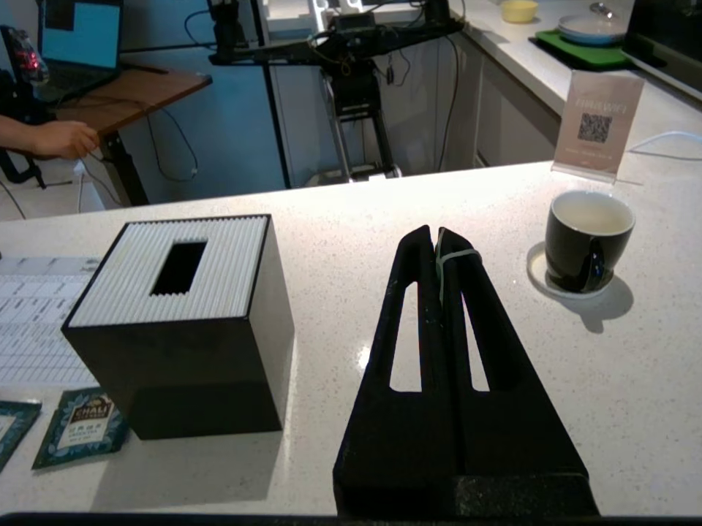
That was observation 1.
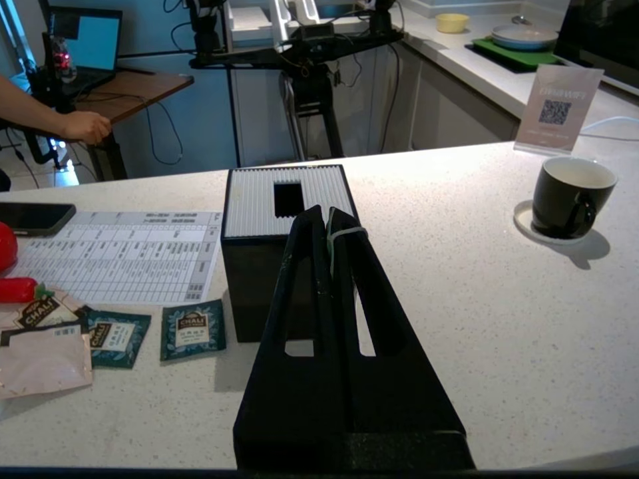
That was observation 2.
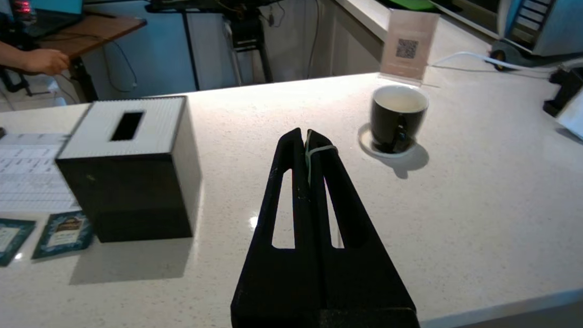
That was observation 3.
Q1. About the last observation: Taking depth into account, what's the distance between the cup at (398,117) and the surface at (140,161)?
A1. I get 1.3 feet.

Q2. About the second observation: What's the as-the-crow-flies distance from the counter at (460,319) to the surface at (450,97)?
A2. Roughly 3.6 feet.

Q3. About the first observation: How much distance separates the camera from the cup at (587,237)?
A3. Somewhere near 1.6 feet.

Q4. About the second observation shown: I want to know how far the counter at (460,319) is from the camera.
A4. About 1.7 feet.

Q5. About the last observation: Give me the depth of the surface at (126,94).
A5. I'd say 6.1 feet.

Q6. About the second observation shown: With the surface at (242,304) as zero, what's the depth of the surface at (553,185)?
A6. The gap is 0.6 feet.

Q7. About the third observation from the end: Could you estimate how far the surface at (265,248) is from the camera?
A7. Somewhere near 1.3 feet.

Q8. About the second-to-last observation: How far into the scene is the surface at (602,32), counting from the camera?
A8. Around 3.6 feet.

